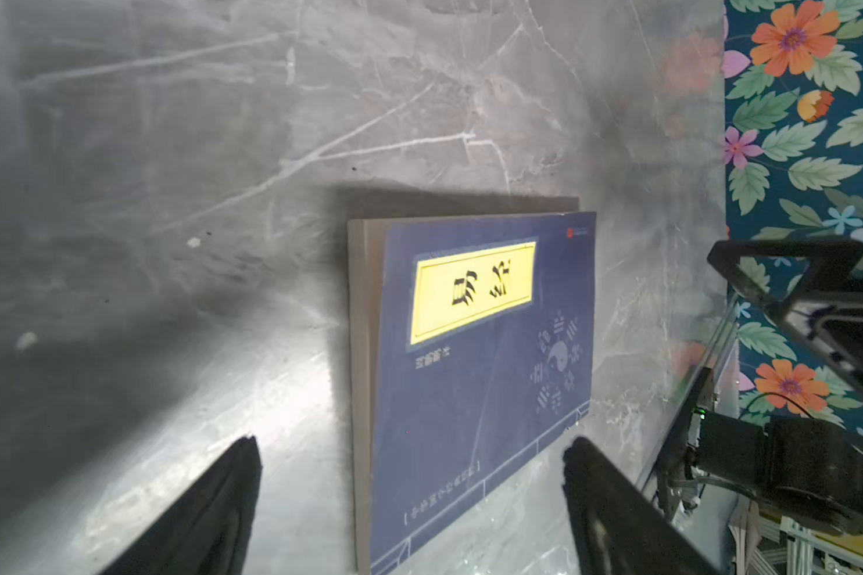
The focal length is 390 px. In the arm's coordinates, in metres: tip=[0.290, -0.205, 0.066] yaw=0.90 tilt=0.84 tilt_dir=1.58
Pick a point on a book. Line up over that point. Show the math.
Book: pixel (472, 369)
Spot straight below the gripper: (305, 399)
Error right in the image ≈ 0.078 m
Error up in the image ≈ -0.003 m
Image right, in the arm's axes = (cos(yaw), sin(yaw)) = (cos(0.90), sin(0.90)) = (0.622, 0.783)
Image up, in the arm's axes = (-sin(yaw), cos(yaw)) = (-0.783, 0.622)
Move = error right × image right + error up × image up = 0.078 × (0.622, 0.783) + (-0.003) × (-0.783, 0.622) = (0.051, 0.059) m
New position = tip + move = (0.290, -0.205) + (0.051, 0.059) = (0.341, -0.146) m
Length of the move = √(0.051² + 0.059²) = 0.078 m
Lined up already (within 0.02 m)? 0.078 ≥ 0.02, so no
